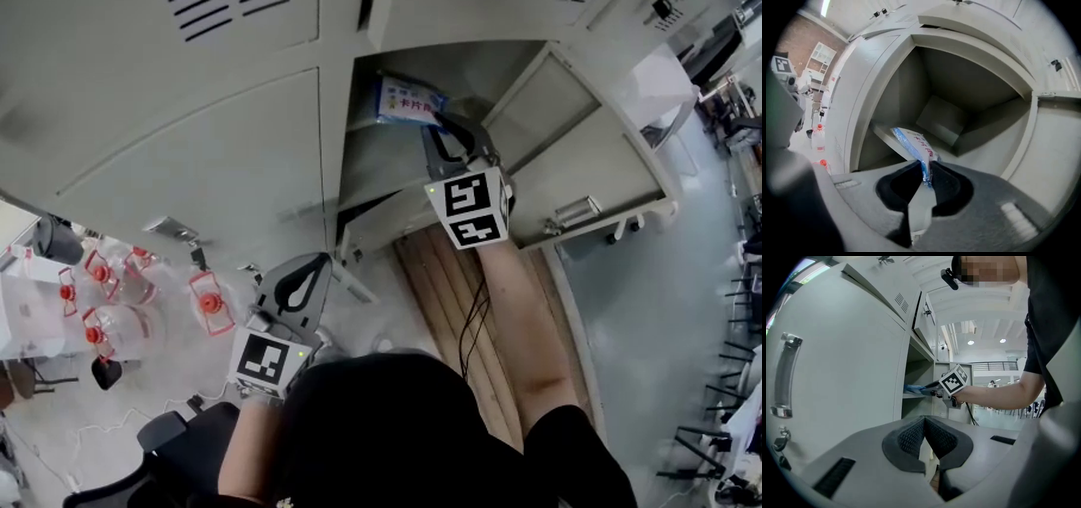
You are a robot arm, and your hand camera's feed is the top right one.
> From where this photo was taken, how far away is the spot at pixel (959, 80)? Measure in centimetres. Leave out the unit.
21.0
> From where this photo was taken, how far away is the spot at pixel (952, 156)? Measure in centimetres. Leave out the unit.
27.8
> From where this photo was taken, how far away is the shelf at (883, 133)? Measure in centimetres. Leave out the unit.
15.7
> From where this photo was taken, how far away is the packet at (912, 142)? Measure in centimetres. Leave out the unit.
11.7
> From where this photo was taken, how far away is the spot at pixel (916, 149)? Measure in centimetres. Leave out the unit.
11.1
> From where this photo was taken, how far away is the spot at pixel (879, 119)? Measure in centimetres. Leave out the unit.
20.2
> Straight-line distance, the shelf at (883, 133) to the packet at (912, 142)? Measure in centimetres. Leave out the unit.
8.4
